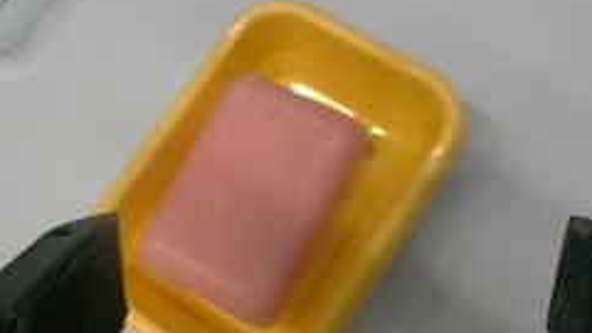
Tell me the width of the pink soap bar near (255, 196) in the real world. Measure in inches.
About 2.0 inches.

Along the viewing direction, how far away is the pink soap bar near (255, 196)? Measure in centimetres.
About 17.5 centimetres.

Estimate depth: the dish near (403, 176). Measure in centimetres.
About 19.1 centimetres.

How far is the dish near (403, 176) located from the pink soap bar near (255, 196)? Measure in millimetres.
About 55 millimetres.

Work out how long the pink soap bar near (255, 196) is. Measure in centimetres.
About 7.5 centimetres.

